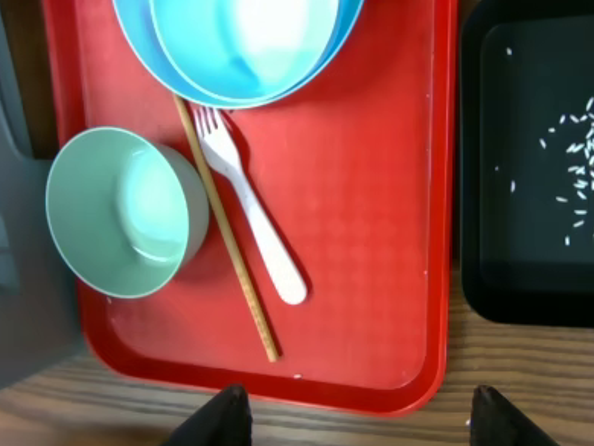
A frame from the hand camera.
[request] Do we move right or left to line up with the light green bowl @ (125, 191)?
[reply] Left.
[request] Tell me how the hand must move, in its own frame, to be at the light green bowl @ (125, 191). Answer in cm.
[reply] Left by 18.3 cm / down by 6.2 cm / forward by 28.5 cm.
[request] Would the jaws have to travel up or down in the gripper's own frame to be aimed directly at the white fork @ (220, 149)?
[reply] Down.
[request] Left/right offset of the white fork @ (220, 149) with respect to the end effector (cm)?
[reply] Left by 10.0 cm.
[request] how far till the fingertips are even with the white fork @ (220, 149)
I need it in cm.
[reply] About 26.8 cm.
